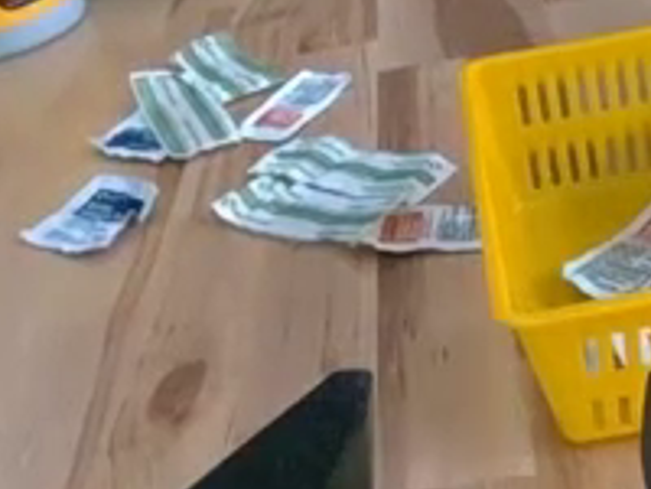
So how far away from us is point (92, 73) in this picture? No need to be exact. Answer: 60 cm
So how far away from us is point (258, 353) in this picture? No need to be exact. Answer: 36 cm
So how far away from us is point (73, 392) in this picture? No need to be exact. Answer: 36 cm
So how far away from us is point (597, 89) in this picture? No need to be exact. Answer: 37 cm
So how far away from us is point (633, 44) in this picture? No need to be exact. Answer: 36 cm
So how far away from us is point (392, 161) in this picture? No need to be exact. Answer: 44 cm
